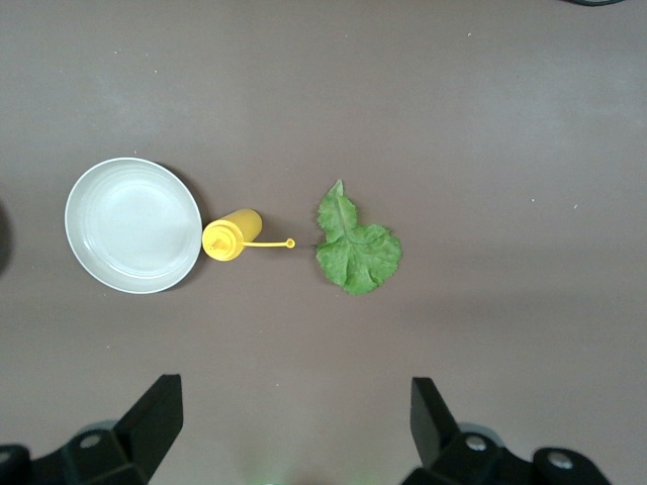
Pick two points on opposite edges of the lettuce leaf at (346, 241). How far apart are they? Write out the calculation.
Real size ≈ 14.2 cm
Opposite edges: (318, 213), (384, 280)
Size in the image = √((384 − 318)² + (280 − 213)²) = 94 px
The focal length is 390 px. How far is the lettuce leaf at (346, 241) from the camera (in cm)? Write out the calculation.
Distance from the camera = focal length × real size ÷ size in the image = 390 × 14.2 ÷ 94 = 58.9 cm
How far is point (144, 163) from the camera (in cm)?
54.5
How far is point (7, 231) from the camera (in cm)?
58.7
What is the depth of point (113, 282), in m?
0.584
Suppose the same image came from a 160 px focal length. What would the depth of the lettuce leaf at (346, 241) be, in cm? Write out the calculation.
Distance from the camera = focal length × real size ÷ size in the image = 160 × 14.2 ÷ 94 = 24.2 cm
